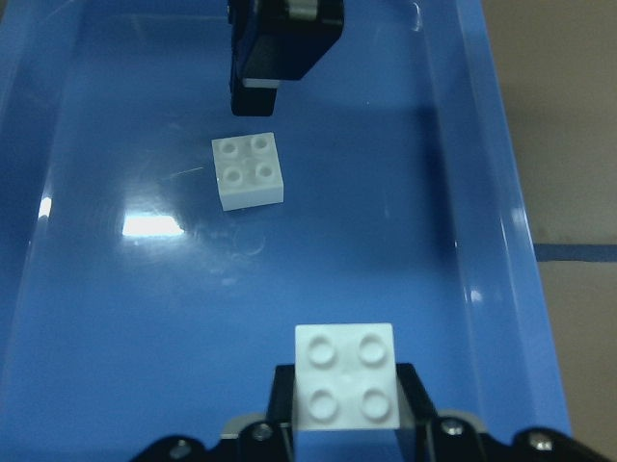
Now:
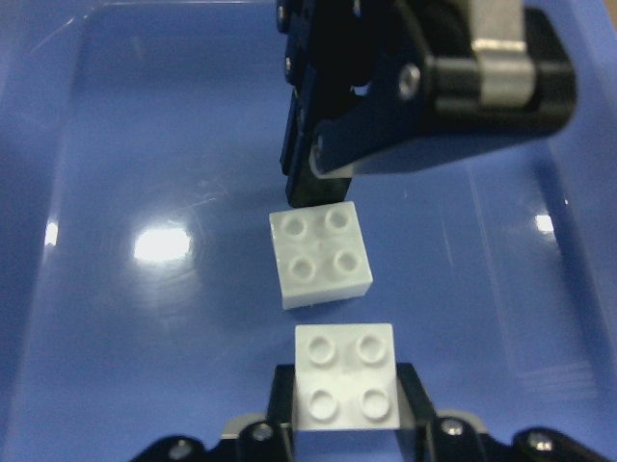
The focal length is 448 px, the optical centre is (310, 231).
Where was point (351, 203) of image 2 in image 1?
[271, 133]
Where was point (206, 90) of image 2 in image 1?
[176, 56]
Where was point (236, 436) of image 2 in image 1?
on the gripper
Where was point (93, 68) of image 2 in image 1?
[89, 37]
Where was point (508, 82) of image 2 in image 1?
moved
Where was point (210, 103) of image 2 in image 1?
[178, 65]
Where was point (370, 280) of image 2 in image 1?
[282, 185]
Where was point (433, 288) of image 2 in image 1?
[334, 201]
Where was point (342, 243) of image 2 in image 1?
[263, 159]
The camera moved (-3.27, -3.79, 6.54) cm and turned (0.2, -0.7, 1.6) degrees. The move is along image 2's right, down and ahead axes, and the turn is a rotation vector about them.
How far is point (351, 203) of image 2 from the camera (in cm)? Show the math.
Same point in image 1: (271, 133)
Lens distortion: small
Corrected for the turn = (271, 133) rotated by (-0.2, 0.7, -1.6) degrees = (274, 136)
Parallax in x = 274 − 351 = -77 px
Pixels from centre = 274 − 310 = -36 px
Depth = (focal length × move right − pixels from centre × move ahead) ÷ parallax = (448 × (-3.27) − (-36) × 6.54) ÷ (-77) = (-1464.96 − (-235.44)) ÷ (-77) = -1229.52 ÷ (-77) = 16.0 cm
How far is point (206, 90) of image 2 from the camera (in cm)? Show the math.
Same point in image 1: (176, 56)
Lens distortion: small
Corrected for the turn = (176, 56) rotated by (-0.2, 0.7, -1.6) degrees = (177, 62)
Parallax in x = 177 − 206 = -29 px
Pixels from centre = 177 − 310 = -133 px
Depth = (focal length × move right − pixels from centre × move ahead) ÷ parallax = (448 × (-3.27) − (-133) × 6.54) ÷ (-29) = (-1464.96 − (-869.82)) ÷ (-29) = -595.14 ÷ (-29) = 20.5 cm
